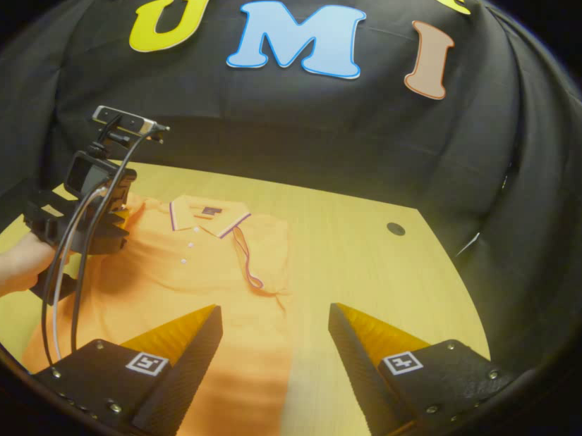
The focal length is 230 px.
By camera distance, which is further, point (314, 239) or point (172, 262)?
point (314, 239)

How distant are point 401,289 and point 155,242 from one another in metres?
0.45

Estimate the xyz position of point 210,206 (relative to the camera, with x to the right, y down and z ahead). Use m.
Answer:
(-0.170, -0.028, 0.457)

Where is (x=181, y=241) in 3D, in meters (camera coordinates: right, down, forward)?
(-0.190, 0.049, 0.361)

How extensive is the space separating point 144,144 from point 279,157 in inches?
17.02

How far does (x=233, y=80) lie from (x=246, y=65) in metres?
0.06

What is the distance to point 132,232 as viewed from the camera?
13.60 inches

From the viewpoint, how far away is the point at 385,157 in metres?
0.58

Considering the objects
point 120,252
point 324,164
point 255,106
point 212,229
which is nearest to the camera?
point 120,252

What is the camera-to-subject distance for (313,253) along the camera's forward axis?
1.329 feet

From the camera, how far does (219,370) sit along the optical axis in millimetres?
197

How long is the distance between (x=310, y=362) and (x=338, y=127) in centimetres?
57.4

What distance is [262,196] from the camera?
0.55 m

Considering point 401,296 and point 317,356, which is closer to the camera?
point 317,356

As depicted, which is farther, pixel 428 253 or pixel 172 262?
pixel 428 253

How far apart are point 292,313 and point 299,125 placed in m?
0.49

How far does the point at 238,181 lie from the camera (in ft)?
1.96

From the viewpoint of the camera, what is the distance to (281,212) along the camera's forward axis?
50.3 cm

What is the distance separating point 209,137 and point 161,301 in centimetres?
49.0

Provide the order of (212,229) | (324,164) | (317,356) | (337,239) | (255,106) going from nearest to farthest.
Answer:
(317,356) → (212,229) → (337,239) → (255,106) → (324,164)

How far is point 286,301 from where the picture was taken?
30.0cm

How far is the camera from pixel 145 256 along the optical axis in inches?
12.29

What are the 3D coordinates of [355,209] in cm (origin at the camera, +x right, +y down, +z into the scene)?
(17.0, -2.4, 57.6)
